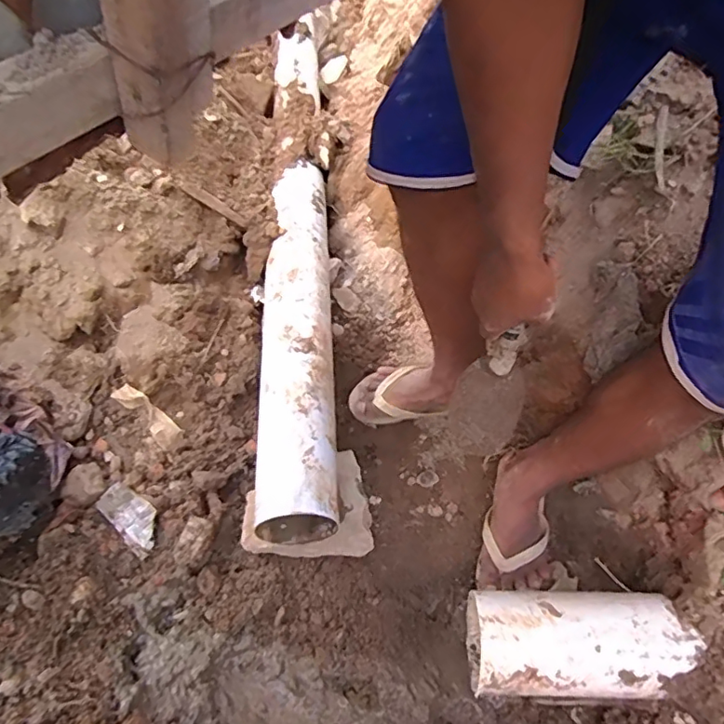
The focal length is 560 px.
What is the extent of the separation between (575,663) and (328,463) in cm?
37.7

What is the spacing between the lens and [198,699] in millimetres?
709

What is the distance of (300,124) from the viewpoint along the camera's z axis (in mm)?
1216

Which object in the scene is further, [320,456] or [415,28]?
[415,28]

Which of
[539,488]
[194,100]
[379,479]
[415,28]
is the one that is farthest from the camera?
[415,28]

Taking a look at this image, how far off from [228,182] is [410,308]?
444mm

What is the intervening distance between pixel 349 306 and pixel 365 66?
2.338ft

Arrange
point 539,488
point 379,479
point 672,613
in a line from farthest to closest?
point 379,479 → point 539,488 → point 672,613

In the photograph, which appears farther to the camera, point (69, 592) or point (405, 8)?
point (405, 8)

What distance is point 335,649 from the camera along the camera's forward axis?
78.0cm

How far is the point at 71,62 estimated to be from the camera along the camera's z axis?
1.564 ft

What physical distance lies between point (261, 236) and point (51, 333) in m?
0.381

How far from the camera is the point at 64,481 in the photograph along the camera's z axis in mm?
811

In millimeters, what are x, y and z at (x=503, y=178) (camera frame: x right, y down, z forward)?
(107, -138, 418)

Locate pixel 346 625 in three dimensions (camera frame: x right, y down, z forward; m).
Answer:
(-0.022, 0.381, 0.801)

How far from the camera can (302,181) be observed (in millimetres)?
1120

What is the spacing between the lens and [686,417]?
0.591m

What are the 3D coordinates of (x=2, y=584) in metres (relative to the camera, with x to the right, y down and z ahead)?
(-0.451, 0.280, 0.697)

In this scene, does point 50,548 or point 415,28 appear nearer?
point 50,548

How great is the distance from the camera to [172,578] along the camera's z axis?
77.8 cm

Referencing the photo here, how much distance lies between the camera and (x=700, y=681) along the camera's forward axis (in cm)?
61.6

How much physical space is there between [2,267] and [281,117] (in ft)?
2.317

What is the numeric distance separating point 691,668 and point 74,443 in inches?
34.74
